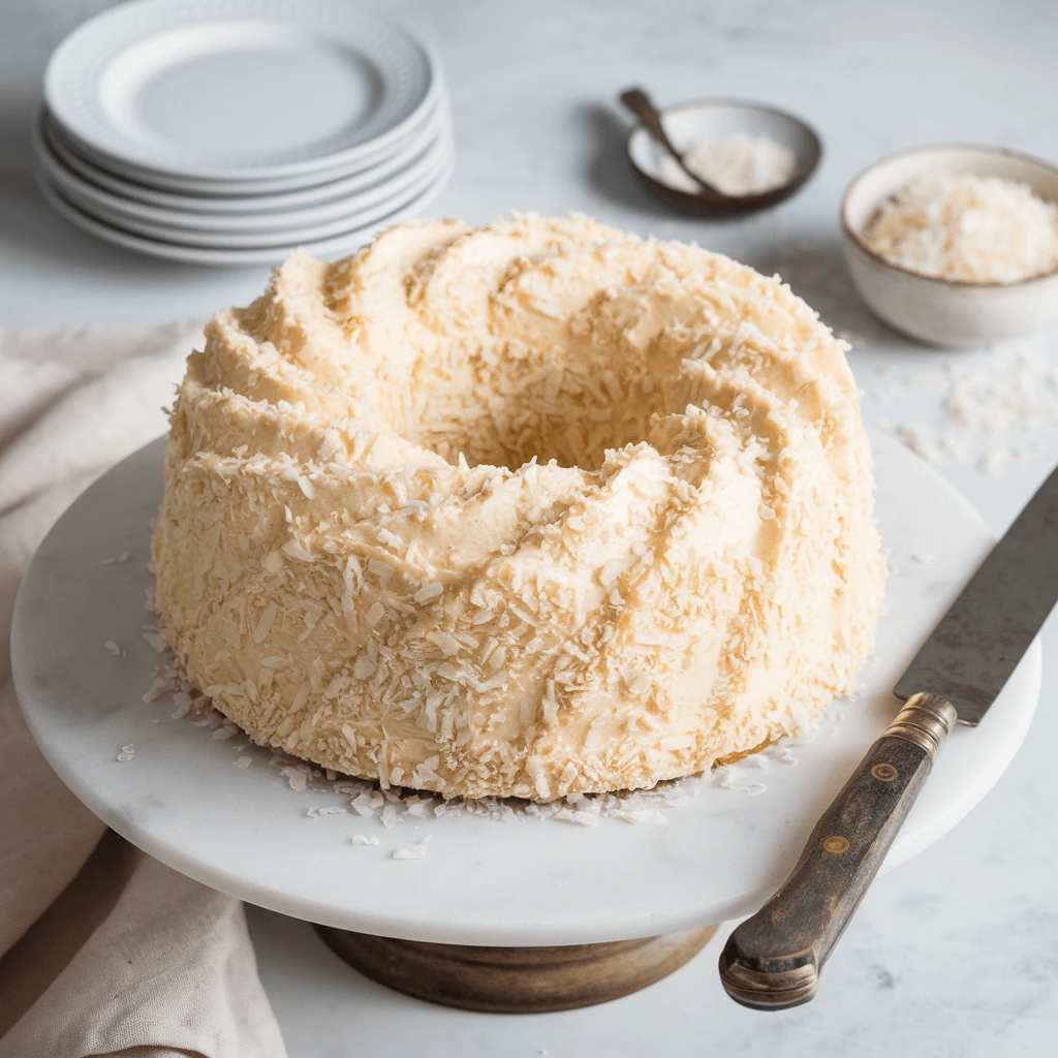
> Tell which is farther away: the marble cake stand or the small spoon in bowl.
It's the small spoon in bowl.
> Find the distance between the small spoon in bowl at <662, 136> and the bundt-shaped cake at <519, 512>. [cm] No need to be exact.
~47cm
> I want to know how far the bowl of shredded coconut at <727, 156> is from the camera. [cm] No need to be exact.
Approximately 107cm.
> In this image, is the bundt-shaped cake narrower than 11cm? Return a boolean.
false
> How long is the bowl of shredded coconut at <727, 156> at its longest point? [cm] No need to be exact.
About 10cm.
